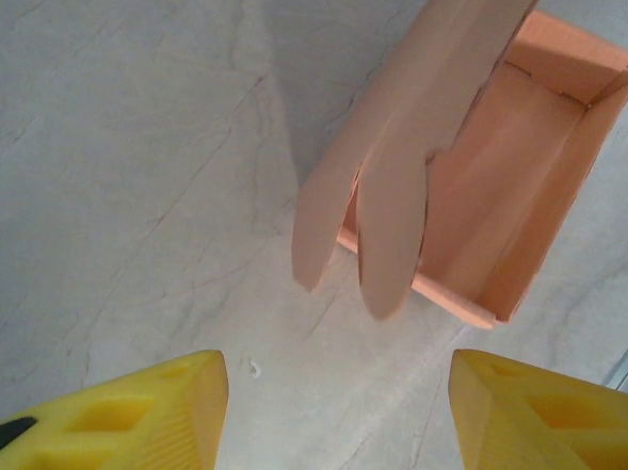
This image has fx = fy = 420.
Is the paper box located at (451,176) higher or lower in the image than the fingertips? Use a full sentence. In the image, the paper box located at (451,176) appears higher than the fingertips.
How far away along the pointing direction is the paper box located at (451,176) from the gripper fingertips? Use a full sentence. The paper box located at (451,176) lies ahead of the gripper tips, along the gripper axis, by 16.1 centimetres.
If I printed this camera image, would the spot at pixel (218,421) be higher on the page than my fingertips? No.
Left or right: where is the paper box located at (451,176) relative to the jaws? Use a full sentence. Relative to my fingers, the paper box located at (451,176) is on my right.
